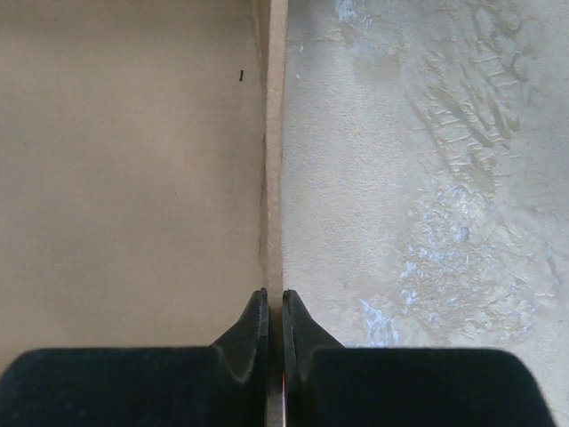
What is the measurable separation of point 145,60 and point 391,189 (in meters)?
0.126

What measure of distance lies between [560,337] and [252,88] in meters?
0.203

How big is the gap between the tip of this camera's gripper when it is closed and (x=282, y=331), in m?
0.049

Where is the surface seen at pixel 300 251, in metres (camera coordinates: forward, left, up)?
(0.187, -0.007, -0.018)

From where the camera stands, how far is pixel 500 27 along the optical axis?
17.5cm

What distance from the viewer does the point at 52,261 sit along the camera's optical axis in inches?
7.06

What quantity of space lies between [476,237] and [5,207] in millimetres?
224

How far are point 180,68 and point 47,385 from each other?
0.520ft

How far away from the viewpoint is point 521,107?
181 millimetres

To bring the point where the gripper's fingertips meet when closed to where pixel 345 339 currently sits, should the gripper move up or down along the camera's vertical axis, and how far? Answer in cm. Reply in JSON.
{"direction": "down", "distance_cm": 3.6}

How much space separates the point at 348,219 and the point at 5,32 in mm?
172

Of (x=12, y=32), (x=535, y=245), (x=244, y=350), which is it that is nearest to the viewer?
(x=244, y=350)

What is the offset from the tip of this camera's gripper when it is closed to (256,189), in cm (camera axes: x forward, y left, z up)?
(2.9, 1.0, 3.9)

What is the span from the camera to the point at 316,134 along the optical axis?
0.178 meters

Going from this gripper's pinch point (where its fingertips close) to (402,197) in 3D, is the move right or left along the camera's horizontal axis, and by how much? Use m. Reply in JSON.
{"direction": "right", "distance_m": 0.059}

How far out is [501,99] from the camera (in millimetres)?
180

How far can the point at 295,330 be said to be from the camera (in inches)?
3.80

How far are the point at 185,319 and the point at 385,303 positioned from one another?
0.325 ft

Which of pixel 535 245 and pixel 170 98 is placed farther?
pixel 535 245

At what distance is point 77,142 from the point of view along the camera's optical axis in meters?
0.172

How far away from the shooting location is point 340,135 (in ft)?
0.588

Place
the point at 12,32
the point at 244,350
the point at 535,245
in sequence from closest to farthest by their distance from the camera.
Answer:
the point at 244,350
the point at 12,32
the point at 535,245

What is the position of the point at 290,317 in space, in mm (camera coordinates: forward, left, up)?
(108, -2, -29)

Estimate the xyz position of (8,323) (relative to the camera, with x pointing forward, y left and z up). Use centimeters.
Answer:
(18.3, 13.3, -5.3)

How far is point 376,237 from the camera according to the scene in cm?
18.8

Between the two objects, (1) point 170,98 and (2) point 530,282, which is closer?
(1) point 170,98

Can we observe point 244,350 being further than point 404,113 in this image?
No
